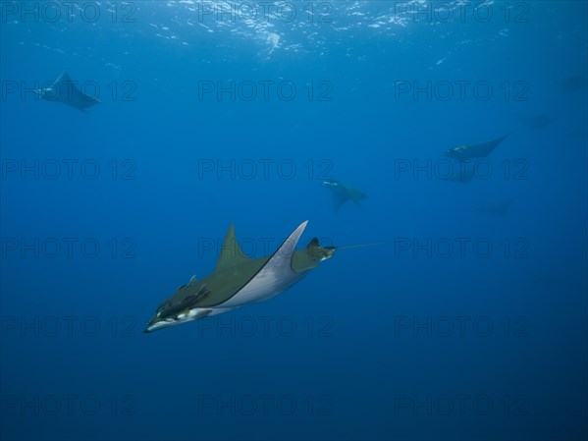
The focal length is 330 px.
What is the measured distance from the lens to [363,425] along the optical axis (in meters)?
12.0

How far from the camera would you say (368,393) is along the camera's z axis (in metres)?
13.6

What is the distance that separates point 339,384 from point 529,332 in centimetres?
1274

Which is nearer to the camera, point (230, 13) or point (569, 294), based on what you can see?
point (230, 13)

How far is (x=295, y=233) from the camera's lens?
9.63 ft

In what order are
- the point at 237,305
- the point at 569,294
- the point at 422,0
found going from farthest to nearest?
1. the point at 569,294
2. the point at 422,0
3. the point at 237,305

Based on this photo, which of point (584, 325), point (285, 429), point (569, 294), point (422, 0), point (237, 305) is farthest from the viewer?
point (569, 294)

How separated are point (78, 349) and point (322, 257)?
18.8m

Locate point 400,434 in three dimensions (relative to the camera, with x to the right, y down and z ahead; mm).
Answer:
(3808, 7627, 11722)

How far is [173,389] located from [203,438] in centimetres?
298

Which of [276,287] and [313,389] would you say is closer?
[276,287]

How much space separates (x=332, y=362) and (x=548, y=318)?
14.8 m

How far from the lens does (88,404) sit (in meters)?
12.7

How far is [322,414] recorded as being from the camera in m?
12.2

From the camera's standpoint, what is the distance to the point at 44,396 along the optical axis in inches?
518

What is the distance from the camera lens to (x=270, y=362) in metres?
15.1

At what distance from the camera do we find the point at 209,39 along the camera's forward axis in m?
18.5

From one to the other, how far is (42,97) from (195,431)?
37.4ft

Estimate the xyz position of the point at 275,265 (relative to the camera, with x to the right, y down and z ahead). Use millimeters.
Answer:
(-171, 416, 3019)

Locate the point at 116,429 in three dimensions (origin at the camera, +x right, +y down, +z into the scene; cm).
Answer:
(-635, 749, 1179)

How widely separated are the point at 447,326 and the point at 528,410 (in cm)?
842

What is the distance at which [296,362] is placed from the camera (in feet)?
50.0

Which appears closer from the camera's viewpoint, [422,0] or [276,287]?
[276,287]
